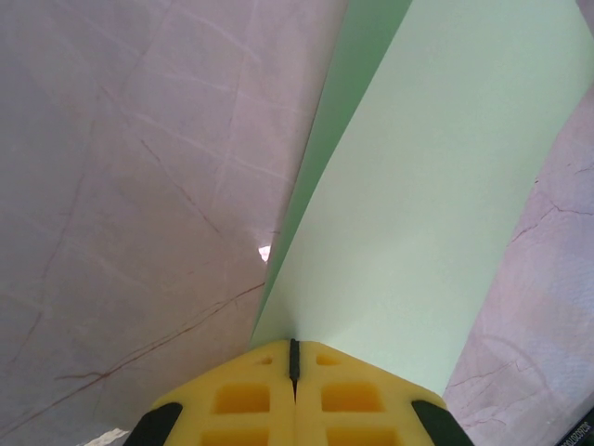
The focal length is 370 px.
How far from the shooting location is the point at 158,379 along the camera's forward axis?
0.07 meters

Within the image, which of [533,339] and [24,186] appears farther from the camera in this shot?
[533,339]

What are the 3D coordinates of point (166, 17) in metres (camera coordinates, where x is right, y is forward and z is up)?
(-0.019, 0.054, 0.031)

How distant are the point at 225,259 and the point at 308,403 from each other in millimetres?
31

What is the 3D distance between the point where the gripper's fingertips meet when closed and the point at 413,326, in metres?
0.05

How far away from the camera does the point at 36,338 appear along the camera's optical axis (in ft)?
0.20

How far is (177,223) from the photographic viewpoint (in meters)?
0.07

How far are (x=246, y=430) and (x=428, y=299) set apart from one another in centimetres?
8.3

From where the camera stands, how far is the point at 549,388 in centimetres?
24.2

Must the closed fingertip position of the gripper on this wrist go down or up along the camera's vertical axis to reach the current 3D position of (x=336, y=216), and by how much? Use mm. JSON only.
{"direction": "up", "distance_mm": 37}

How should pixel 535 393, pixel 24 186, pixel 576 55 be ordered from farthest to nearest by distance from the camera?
pixel 535 393
pixel 576 55
pixel 24 186

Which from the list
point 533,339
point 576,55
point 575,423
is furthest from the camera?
point 575,423

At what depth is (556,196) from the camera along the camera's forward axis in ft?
0.48

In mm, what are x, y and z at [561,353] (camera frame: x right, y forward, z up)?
(170, 227, -81)

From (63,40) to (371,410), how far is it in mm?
79

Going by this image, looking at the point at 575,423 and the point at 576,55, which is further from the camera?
the point at 575,423

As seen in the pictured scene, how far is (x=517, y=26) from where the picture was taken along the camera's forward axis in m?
0.10

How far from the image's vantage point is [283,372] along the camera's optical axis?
0.07 metres

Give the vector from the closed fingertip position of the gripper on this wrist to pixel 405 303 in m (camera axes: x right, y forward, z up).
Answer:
(0.035, 0.021, 0.010)

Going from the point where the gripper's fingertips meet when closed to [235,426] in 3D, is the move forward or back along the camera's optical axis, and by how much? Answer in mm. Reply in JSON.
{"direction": "back", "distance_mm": 36}

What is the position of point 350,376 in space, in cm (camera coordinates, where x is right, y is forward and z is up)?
(1.1, 7.1, -3.0)

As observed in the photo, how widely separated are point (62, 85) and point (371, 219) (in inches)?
2.74

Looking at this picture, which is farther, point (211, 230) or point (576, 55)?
point (576, 55)

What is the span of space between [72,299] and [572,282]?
0.23 m

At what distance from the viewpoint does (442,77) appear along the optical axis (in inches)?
3.52

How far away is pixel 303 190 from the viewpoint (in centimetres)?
7.8

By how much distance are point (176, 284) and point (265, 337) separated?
28 mm
